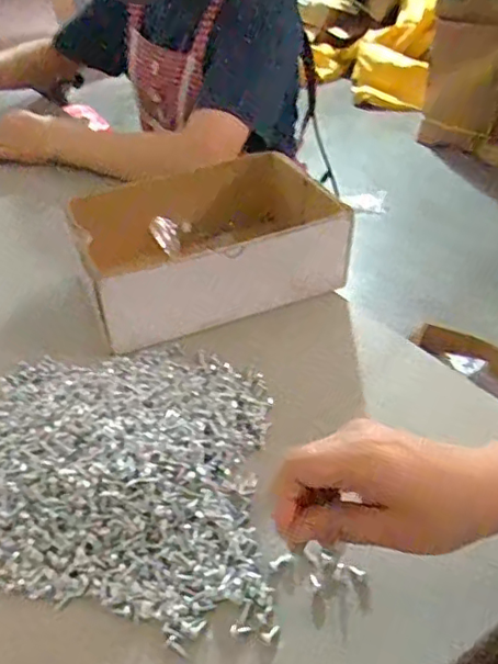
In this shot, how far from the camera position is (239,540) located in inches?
16.61

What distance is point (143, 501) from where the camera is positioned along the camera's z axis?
42.1cm

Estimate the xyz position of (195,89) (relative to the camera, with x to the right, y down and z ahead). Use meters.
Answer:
(-0.086, -0.391, 0.988)

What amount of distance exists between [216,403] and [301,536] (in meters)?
0.173

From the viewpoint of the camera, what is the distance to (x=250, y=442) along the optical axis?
0.484 meters

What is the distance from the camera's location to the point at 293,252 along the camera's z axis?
61.1cm

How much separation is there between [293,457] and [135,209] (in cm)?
45.2

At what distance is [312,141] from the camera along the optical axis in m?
1.131

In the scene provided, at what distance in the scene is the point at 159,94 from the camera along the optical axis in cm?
105.4

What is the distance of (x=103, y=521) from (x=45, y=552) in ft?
0.139

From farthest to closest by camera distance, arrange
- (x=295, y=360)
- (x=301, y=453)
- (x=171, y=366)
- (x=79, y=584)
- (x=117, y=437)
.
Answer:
(x=295, y=360)
(x=171, y=366)
(x=117, y=437)
(x=79, y=584)
(x=301, y=453)

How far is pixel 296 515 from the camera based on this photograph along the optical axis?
33.5 centimetres

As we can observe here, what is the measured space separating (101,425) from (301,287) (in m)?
0.268

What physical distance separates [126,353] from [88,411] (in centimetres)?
11.2

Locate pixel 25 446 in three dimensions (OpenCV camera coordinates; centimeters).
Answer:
(-16.4, 8.4, 44.9)

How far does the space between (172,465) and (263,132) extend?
0.856 meters

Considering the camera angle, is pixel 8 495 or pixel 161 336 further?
pixel 161 336

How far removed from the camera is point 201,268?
583mm

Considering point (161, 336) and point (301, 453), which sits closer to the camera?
point (301, 453)

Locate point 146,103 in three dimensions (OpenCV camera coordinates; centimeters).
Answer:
(-18.5, -41.3, 110.1)

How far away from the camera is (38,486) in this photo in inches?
16.64

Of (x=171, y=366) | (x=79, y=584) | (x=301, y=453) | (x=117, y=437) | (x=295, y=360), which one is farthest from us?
(x=295, y=360)

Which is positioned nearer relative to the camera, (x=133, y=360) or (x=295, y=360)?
(x=133, y=360)
